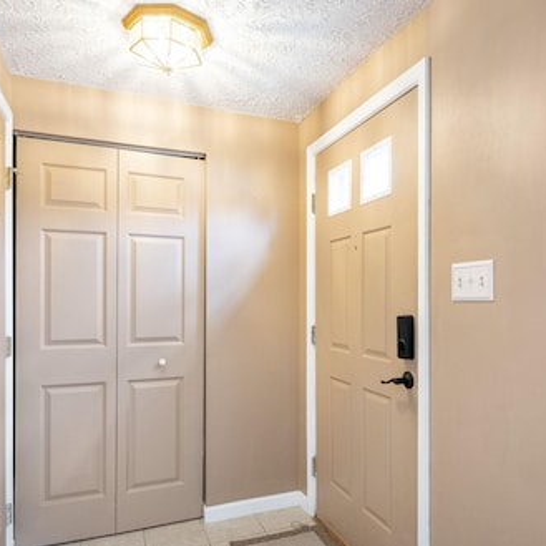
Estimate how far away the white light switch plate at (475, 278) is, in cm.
144.6
